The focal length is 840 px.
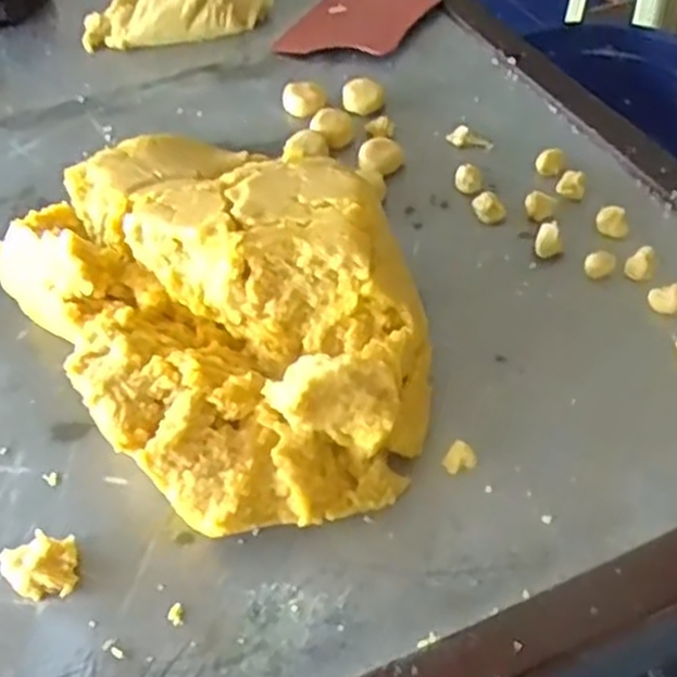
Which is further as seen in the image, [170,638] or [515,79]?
[515,79]

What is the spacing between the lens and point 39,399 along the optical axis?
1.987 ft

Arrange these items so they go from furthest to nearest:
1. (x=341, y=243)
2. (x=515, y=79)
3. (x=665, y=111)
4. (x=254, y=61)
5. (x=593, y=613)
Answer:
(x=665, y=111) > (x=254, y=61) > (x=515, y=79) > (x=341, y=243) > (x=593, y=613)

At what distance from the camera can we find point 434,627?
457 millimetres

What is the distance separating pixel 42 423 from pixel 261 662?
9.64 inches

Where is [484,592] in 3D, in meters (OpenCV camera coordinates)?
(0.083, 0.146, 0.468)

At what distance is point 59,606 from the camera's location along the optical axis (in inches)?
19.04

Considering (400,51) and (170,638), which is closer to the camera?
(170,638)

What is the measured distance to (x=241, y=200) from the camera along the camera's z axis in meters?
0.556

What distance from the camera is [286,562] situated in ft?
1.613

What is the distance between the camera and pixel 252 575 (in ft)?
1.598

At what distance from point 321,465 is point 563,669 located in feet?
0.586

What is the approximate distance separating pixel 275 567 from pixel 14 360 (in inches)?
10.71

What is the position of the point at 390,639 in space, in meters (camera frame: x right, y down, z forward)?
(0.029, 0.166, 0.453)

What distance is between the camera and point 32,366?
0.623 meters

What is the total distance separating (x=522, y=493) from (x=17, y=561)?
1.000 feet

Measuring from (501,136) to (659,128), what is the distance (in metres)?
0.596

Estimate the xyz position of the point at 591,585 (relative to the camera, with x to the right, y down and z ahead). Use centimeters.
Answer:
(14.2, 13.8, 45.5)

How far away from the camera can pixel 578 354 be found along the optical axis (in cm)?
58.9

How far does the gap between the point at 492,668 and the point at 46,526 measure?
11.19 inches

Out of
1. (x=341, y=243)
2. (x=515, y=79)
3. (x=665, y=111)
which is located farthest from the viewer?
(x=665, y=111)

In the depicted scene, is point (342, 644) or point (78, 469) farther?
point (78, 469)

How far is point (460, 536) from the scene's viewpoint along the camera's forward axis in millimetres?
495
